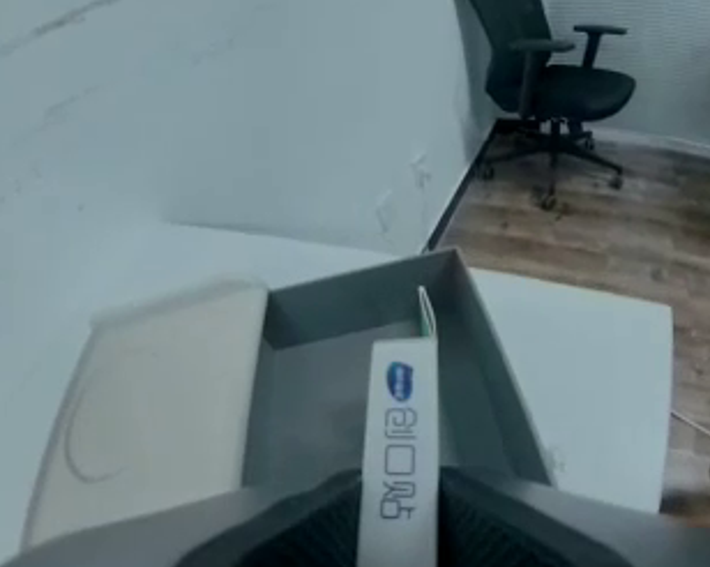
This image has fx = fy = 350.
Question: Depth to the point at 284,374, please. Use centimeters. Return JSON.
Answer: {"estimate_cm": 21.0}

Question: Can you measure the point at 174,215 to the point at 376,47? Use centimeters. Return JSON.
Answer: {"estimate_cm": 65.0}

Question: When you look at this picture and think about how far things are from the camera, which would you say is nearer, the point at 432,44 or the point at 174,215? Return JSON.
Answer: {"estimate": "point at 174,215"}

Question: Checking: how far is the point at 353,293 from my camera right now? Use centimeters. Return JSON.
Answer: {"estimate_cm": 19.7}

